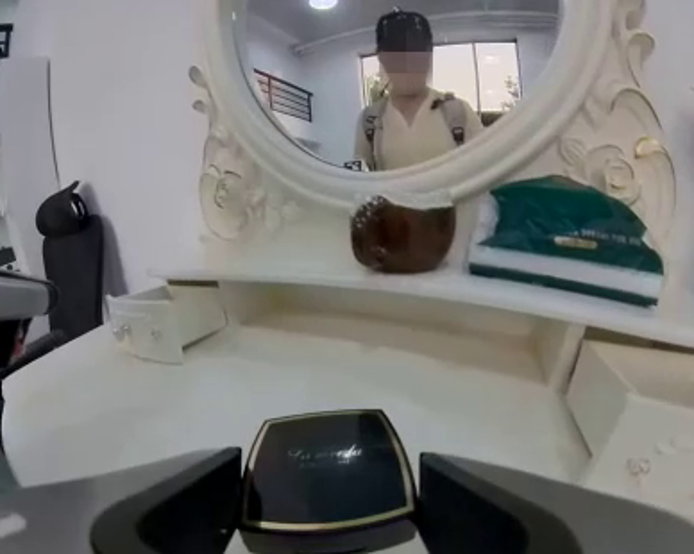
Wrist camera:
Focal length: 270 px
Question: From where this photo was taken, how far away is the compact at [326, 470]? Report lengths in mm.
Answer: 89 mm

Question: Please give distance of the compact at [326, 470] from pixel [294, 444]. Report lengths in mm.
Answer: 19 mm

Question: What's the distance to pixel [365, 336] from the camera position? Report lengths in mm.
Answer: 322 mm

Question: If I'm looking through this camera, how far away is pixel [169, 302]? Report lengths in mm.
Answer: 268 mm

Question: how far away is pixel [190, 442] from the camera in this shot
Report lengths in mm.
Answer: 167 mm

